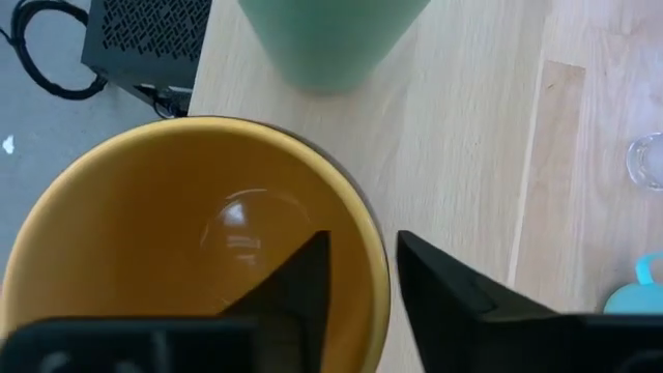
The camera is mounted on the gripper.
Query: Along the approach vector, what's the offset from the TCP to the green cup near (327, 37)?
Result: Roughly 35 mm.
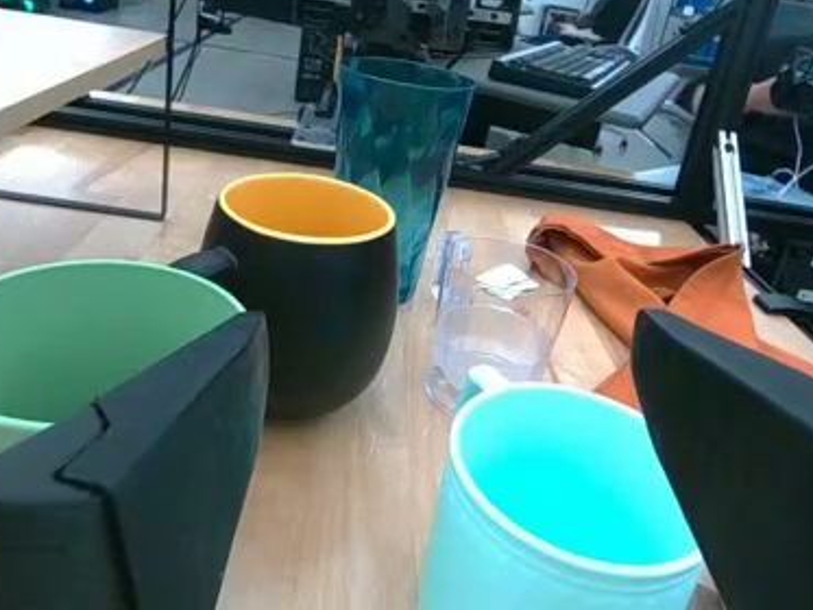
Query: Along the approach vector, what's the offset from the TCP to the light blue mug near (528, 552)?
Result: Roughly 52 mm.
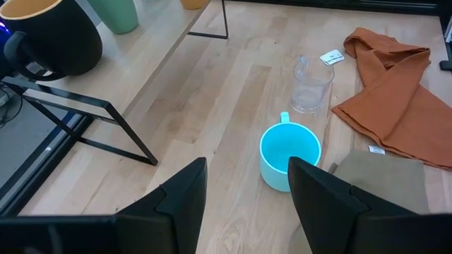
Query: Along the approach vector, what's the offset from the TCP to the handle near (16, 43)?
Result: Roughly 216 mm.
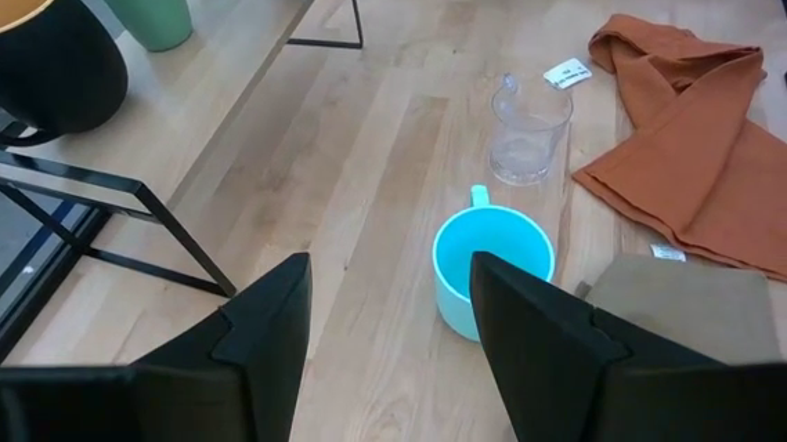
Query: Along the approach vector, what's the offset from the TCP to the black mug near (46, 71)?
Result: Roughly 247 mm.
